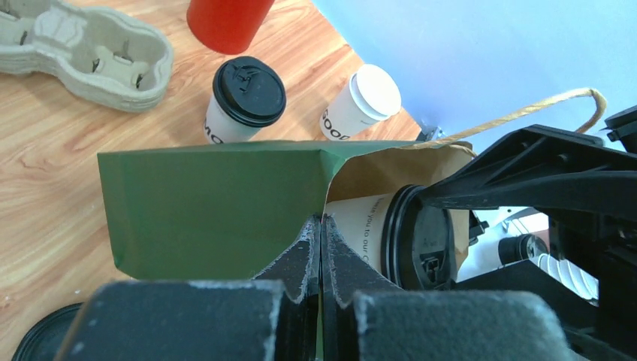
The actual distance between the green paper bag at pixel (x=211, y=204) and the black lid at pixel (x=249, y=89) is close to 8.6 in.
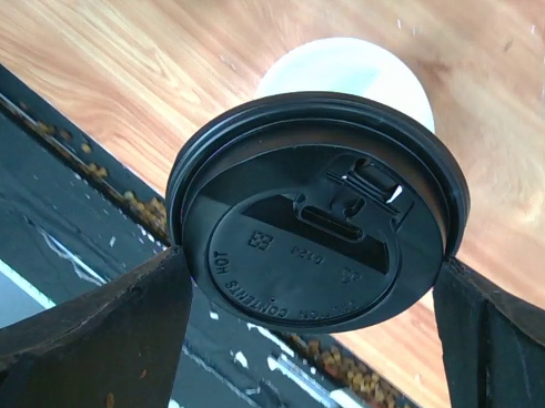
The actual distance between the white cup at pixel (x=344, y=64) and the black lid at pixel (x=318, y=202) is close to 4.5 in.
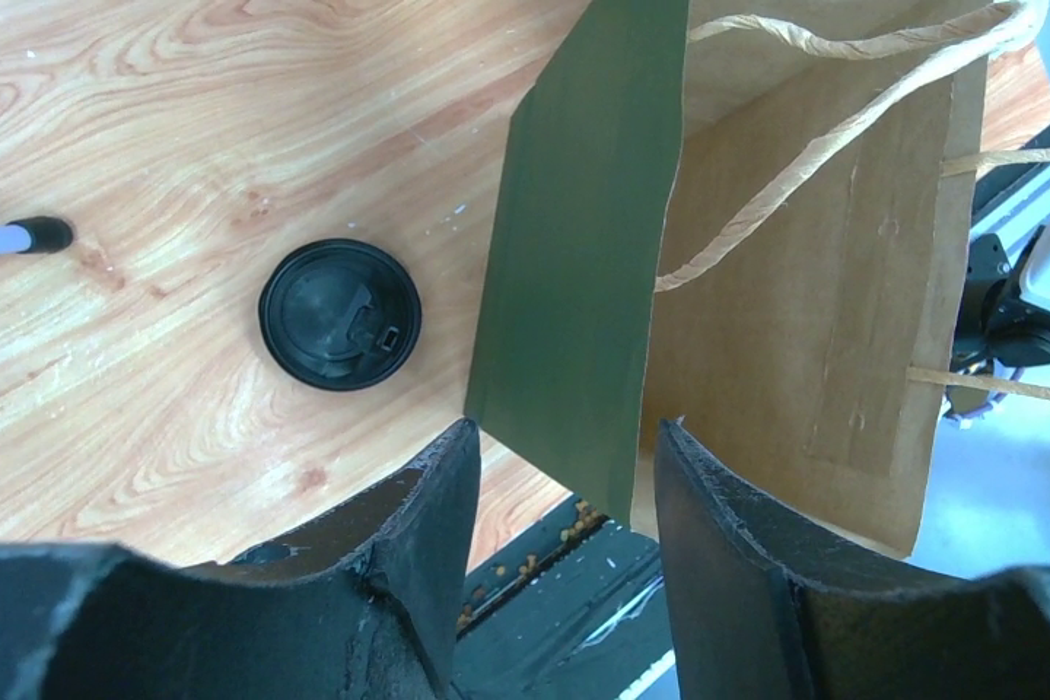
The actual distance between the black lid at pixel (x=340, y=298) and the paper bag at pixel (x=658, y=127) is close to 10.5 in.
